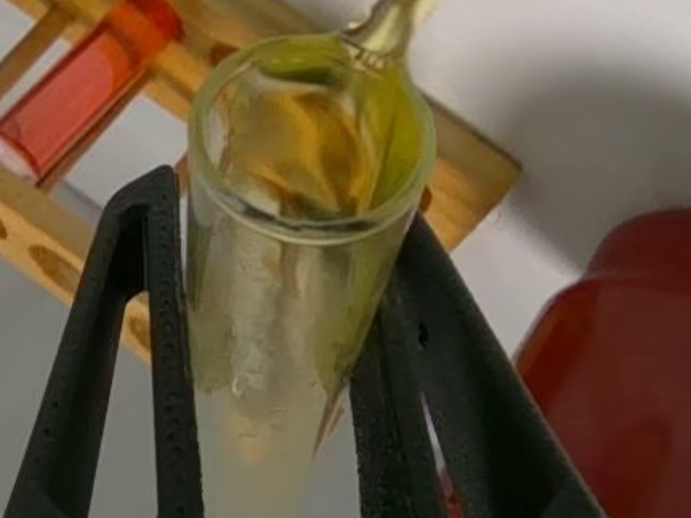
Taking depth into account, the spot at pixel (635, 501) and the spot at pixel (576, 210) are 8.6 cm apart.
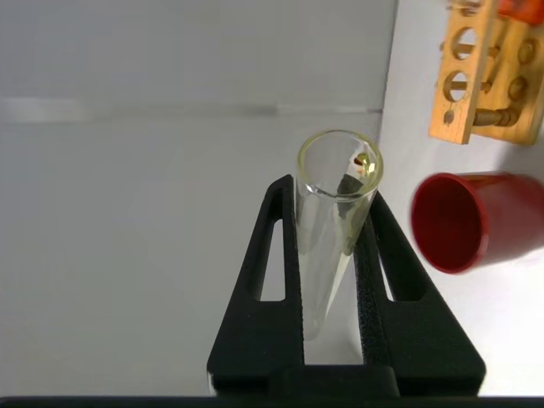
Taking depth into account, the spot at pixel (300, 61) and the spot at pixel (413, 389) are 40.6 cm apart.
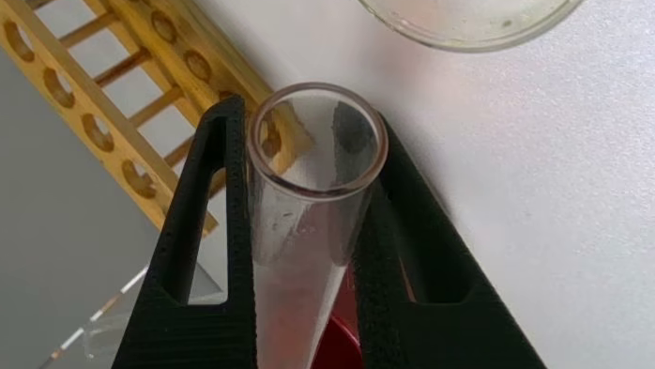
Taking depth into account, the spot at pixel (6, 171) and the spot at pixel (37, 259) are 7.1 cm apart.
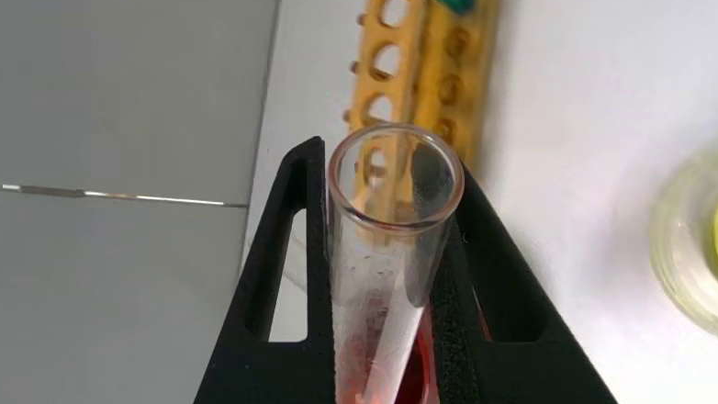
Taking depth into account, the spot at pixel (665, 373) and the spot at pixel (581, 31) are 18.7 cm apart.
